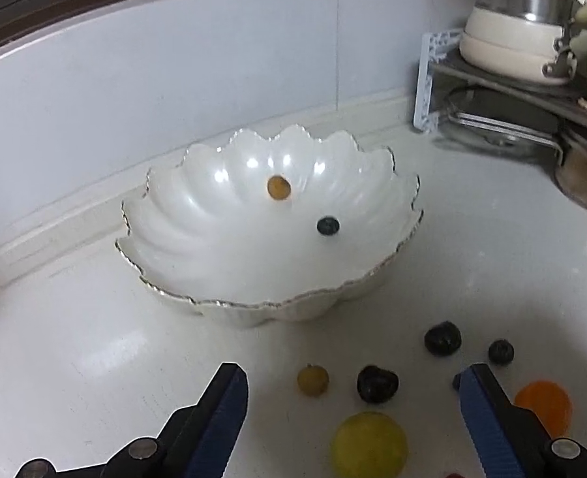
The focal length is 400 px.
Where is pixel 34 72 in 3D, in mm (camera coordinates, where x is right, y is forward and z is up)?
(-276, 329, 175)

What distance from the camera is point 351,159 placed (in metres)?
0.442

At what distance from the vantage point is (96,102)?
389 mm

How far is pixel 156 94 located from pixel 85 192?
0.140m

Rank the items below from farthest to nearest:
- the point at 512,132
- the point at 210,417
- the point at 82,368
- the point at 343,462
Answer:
the point at 512,132, the point at 82,368, the point at 343,462, the point at 210,417

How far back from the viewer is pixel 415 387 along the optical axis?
274mm

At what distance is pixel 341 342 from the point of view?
0.315m

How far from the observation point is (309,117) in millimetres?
551

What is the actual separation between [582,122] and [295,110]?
0.375 meters

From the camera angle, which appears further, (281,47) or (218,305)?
(281,47)

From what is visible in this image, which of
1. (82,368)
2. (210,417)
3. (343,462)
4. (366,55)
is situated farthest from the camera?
(366,55)

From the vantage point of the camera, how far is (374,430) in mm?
213

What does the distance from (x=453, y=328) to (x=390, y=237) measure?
102mm

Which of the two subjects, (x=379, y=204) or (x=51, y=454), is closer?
(x=51, y=454)

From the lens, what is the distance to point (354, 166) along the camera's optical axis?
0.438 meters

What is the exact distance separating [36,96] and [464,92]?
63.6cm

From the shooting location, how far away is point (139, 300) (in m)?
0.369

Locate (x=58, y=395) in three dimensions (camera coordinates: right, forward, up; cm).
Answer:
(-21.1, 28.8, -12.9)

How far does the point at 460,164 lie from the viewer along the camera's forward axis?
0.528 meters

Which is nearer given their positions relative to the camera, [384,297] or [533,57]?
[384,297]

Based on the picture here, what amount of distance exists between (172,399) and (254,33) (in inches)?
15.98

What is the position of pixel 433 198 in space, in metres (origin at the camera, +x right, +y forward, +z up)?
(0.168, 0.463, 0.050)

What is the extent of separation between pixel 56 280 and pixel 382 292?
0.359 meters
